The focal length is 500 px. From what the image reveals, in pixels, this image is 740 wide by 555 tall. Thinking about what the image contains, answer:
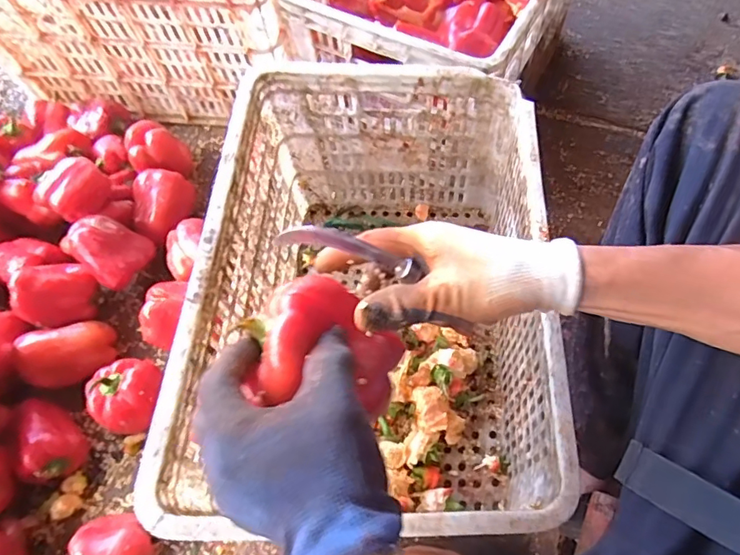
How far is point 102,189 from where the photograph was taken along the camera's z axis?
0.796 m

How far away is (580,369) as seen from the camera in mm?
525

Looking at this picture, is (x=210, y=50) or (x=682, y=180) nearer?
(x=682, y=180)

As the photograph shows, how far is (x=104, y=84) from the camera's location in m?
0.910

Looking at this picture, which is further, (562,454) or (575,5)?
(575,5)

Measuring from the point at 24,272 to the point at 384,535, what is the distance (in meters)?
0.675

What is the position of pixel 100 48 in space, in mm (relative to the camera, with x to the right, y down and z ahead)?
(-406, -355, 845)

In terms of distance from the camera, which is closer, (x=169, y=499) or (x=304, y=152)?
(x=169, y=499)

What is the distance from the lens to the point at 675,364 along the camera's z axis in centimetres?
37.1

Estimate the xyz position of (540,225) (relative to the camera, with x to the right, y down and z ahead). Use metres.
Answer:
(0.270, -0.082, 0.751)

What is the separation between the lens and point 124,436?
732 millimetres

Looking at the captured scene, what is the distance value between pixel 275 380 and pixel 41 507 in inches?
22.48

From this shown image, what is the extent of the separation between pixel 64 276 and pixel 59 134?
0.896 feet

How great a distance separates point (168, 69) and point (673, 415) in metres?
0.863

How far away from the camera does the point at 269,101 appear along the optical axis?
665mm

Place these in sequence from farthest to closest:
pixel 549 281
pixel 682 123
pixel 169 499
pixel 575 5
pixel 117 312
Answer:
pixel 575 5, pixel 117 312, pixel 169 499, pixel 682 123, pixel 549 281

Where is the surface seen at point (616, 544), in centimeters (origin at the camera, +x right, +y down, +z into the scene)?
(17.4, 18.8, 33.1)

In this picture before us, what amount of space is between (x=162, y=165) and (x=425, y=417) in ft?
1.878

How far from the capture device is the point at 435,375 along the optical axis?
0.662 m

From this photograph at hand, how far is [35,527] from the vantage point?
2.302 ft

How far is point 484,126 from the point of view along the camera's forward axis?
2.175 ft

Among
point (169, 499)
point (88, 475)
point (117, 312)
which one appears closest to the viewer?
point (169, 499)

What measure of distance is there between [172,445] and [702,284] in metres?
0.429
